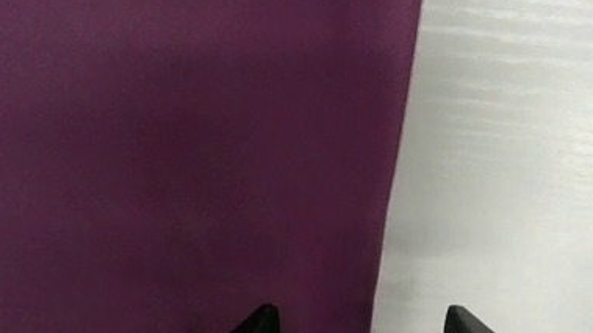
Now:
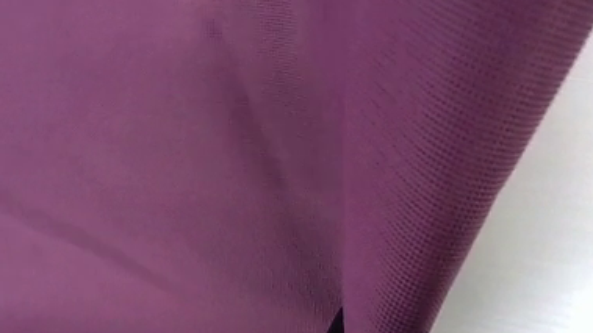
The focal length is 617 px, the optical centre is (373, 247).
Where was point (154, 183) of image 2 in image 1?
[41, 34]
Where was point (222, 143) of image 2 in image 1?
out of view
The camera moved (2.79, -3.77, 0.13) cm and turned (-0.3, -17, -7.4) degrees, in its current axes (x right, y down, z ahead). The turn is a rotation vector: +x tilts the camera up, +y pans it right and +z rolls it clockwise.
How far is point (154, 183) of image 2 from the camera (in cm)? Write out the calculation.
Match in image 1: (41, 34)
Lens distortion: small
With the camera's turn undone = (41, 34) rotated by (0.3, 17, 7.4) degrees = (275, 25)
Disparity in y = 25 - 183 = -158 px
Pixels from centre = 25 - 247 = -222 px
Depth = (focal length · move down - pixels from centre · move ahead) / disparity = (617 · (-3.77) - (-222) · 0.13) / (-158) = (-2326.09 - (-28.86)) / (-158) = -2297.23 / (-158) = 14.5 cm
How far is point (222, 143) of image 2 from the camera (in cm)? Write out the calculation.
Match in image 1: out of view, so can't triangulate
Depth by eye ≈ 13.4 cm
